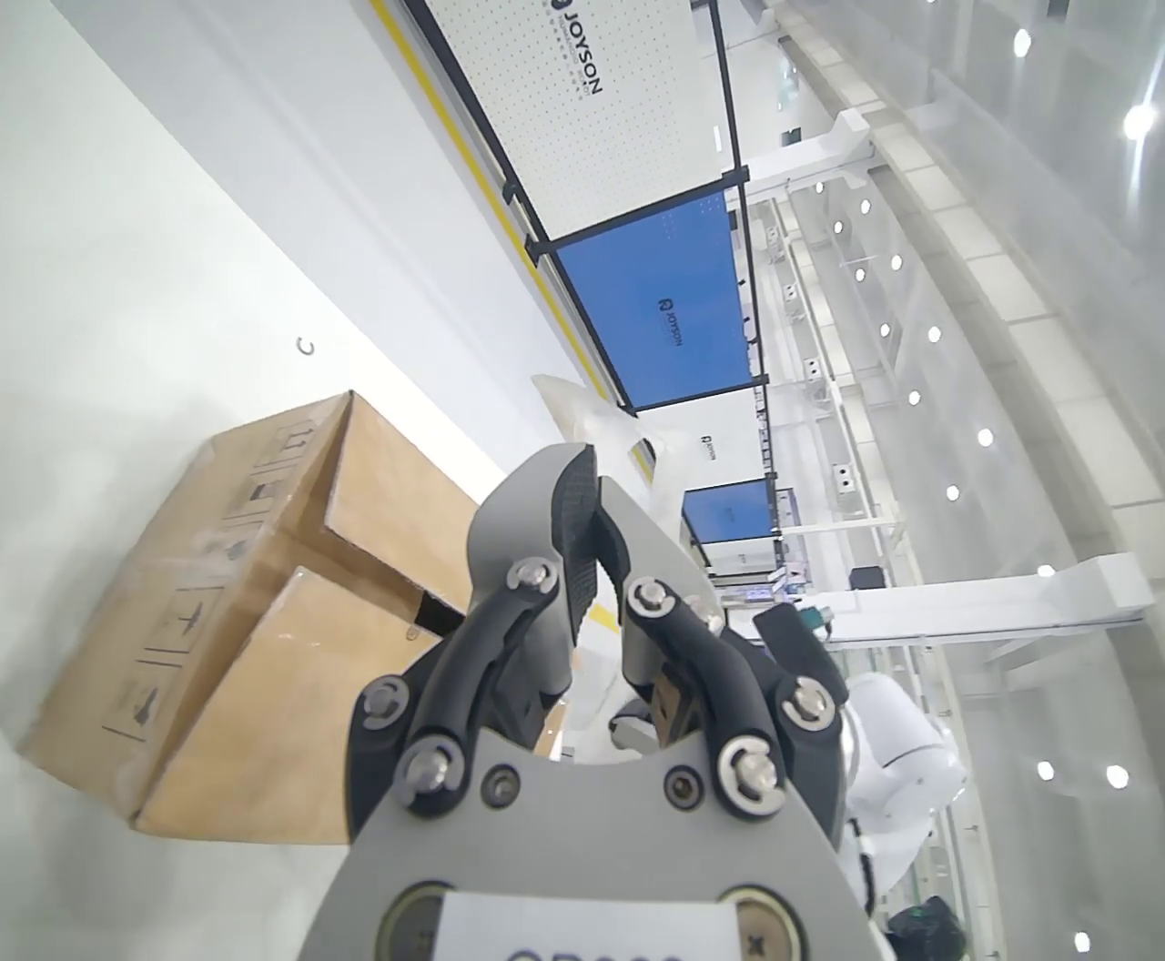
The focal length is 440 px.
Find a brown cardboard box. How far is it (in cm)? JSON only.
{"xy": [212, 685], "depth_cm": 18.2}
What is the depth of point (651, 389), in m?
3.244
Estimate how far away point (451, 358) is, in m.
1.623
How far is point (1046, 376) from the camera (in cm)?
420.9
